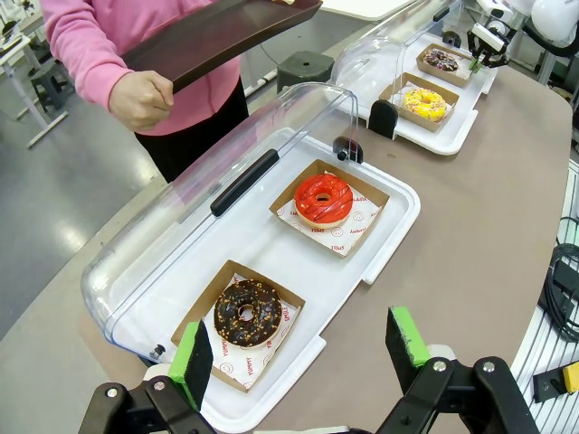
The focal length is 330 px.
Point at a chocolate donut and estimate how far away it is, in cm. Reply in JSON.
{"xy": [251, 293], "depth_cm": 42.4}
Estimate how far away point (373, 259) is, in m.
0.452
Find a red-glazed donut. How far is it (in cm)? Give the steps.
Location: (324, 196)
Opposite edges: (295, 201), (352, 201)
Apparent size = 352 - 295 = 57 px
Real size ≈ 8.8 cm
Depth = focal length · real size / apparent size = 330 · 8.8 / 57 = 50.9 cm
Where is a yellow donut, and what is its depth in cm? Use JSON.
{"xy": [425, 103], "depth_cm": 61.0}
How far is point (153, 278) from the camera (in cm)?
29.2
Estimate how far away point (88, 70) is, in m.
0.379
